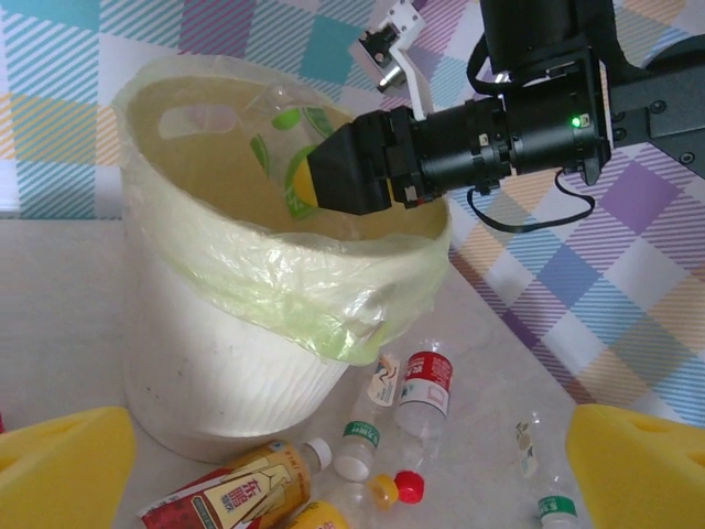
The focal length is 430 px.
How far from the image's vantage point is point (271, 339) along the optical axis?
0.963ft

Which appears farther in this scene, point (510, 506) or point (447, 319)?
point (447, 319)

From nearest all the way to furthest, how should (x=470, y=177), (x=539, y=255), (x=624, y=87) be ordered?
(x=624, y=87), (x=470, y=177), (x=539, y=255)

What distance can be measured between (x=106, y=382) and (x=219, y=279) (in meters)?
0.283

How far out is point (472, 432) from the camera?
22.91 inches

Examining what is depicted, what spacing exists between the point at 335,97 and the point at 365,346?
51.5 centimetres

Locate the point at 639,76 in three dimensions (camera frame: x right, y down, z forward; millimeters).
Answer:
(153, -99, 224)

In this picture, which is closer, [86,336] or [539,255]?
[86,336]

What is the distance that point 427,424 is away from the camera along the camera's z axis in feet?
1.678

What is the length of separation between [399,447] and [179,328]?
332mm

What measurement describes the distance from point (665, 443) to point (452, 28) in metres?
0.798

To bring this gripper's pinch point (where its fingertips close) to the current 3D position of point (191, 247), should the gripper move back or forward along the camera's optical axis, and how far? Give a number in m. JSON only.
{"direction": "forward", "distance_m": 0.157}

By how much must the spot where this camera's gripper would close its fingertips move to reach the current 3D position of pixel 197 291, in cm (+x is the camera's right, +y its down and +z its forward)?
(-9.3, -1.9, 17.7)

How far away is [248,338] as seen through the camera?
293mm

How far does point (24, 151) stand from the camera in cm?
53.6

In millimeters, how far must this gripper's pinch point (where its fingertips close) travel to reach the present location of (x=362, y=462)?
386

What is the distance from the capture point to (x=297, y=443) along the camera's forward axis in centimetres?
47.7

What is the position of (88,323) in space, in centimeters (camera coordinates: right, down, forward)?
(-29.6, 6.6, 49.3)

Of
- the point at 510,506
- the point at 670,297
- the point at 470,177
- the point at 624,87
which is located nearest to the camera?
the point at 624,87

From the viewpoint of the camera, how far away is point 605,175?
0.730 meters

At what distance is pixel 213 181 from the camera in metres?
0.453

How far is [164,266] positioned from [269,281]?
0.074 meters

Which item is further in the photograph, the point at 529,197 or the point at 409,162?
the point at 529,197

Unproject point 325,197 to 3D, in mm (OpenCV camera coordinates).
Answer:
(-14, -46, 295)

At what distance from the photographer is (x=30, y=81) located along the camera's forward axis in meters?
0.492

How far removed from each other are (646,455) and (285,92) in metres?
0.322

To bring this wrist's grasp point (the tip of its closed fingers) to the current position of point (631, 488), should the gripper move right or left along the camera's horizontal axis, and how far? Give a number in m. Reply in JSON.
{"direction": "right", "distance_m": 0.048}
